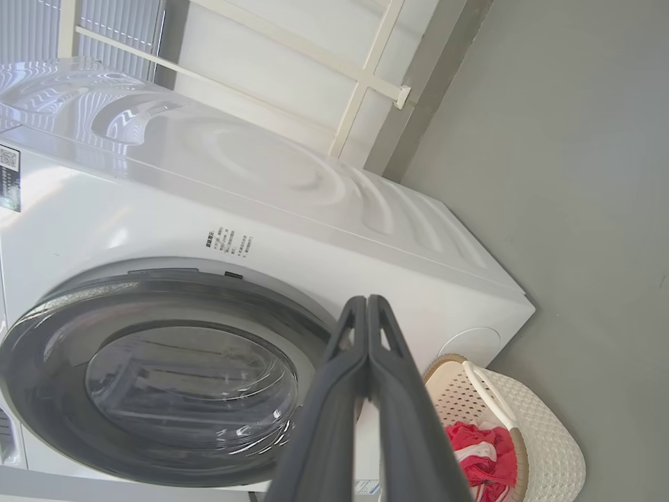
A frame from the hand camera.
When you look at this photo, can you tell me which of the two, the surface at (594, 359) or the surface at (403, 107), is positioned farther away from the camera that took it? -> surface at (403, 107)
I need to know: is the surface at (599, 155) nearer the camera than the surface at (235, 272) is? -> no
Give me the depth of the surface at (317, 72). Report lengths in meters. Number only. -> 1.020
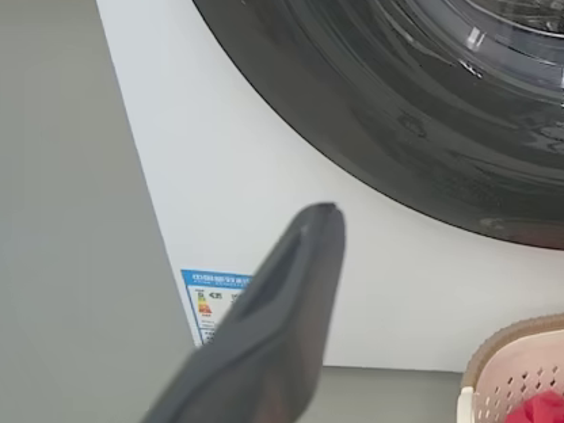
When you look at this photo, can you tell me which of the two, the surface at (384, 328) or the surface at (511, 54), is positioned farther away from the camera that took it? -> surface at (384, 328)
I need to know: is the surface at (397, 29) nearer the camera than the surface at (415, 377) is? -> yes
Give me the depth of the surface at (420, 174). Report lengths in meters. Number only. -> 0.389
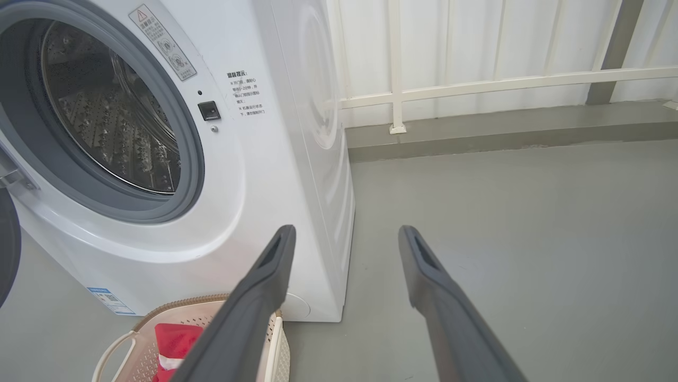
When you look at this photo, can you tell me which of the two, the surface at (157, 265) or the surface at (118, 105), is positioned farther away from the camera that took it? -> surface at (118, 105)
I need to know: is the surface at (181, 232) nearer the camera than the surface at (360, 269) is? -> yes
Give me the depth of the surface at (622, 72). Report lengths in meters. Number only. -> 0.861
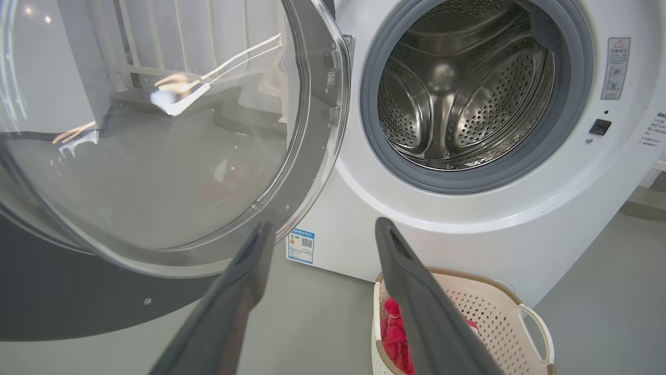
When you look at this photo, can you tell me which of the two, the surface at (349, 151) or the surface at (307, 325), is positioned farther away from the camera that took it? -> surface at (307, 325)
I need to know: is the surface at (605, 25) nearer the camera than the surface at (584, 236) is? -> yes
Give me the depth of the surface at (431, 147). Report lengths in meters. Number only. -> 0.711
